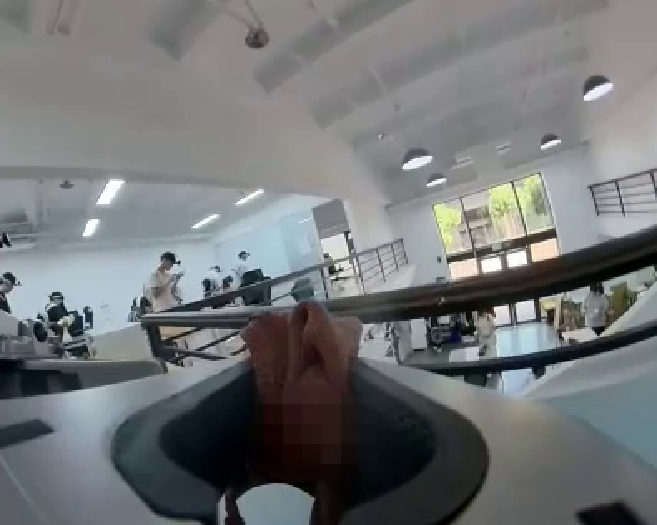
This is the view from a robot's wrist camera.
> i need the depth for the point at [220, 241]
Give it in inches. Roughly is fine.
231
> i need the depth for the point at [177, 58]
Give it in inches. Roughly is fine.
77
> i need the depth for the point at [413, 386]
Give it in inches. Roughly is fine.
3
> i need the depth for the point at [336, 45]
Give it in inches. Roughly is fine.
103
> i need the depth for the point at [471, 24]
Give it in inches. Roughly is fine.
96
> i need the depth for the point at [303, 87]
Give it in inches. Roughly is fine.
132
